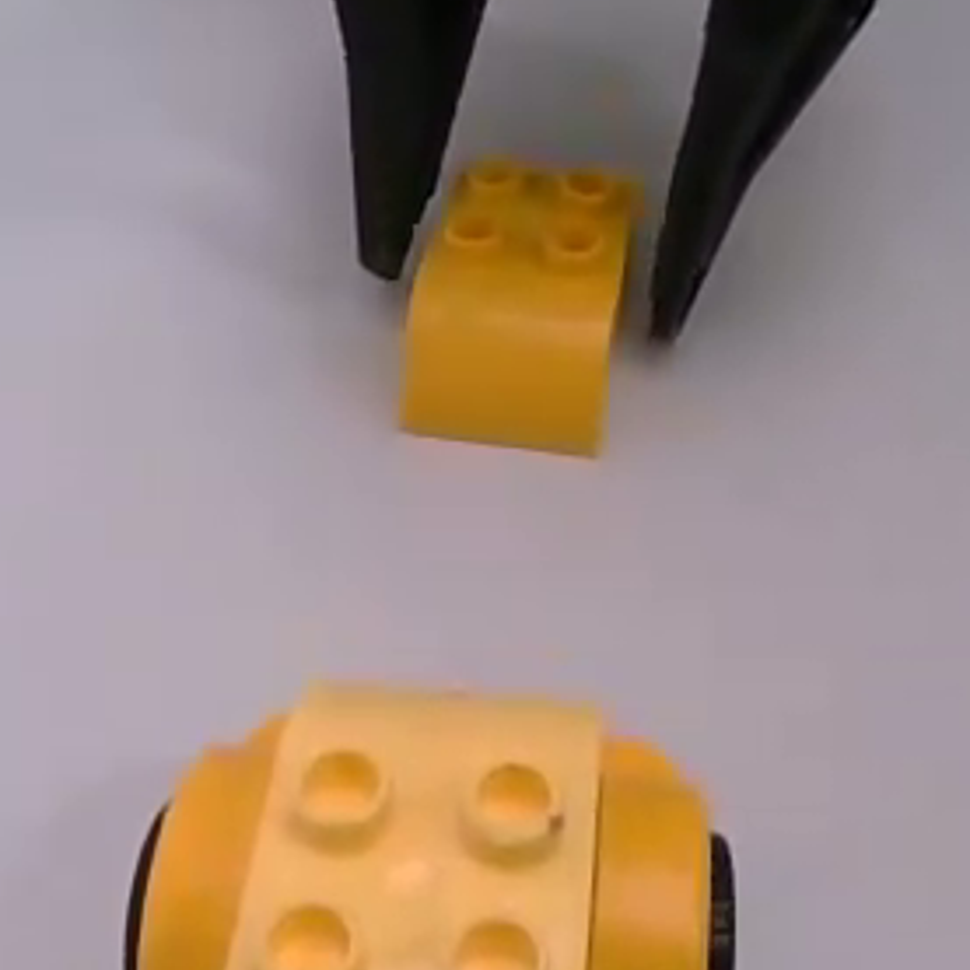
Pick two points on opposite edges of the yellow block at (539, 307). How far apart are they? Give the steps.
Actual size: about 3.0 cm
Edge pixels: (415, 289), (613, 318)
Size in pixels = sqrt((613 - 415)^2 + (318 - 289)^2) = 200 px
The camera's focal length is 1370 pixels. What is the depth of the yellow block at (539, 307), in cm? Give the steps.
Depth = focal length * actual size / size in pixels = 1370 * 3.0 / 200 = 20.6 cm
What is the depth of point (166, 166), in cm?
26.2
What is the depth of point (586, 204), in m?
0.220
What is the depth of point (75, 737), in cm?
17.9
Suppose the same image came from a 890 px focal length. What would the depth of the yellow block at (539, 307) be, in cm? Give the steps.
Depth = focal length * actual size / size in pixels = 890 * 3.0 / 200 = 13.3 cm
